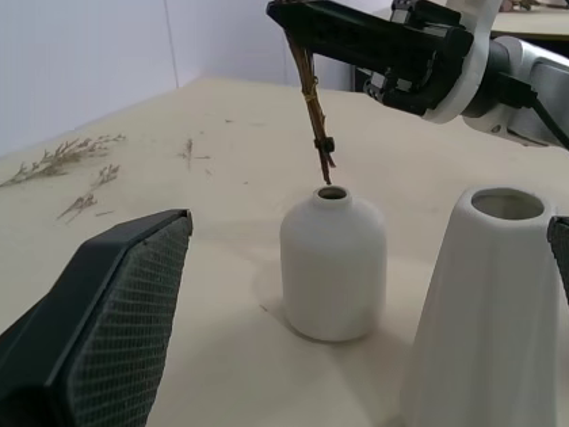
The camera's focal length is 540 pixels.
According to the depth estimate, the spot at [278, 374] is 31.8cm from the camera.
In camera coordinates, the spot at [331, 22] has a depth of 26.1cm.
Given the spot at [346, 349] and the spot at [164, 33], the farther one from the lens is the spot at [164, 33].
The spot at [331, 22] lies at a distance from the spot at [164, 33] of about 62.4cm.
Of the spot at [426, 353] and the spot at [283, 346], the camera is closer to the spot at [426, 353].
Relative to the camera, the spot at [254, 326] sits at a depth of 35.7cm.
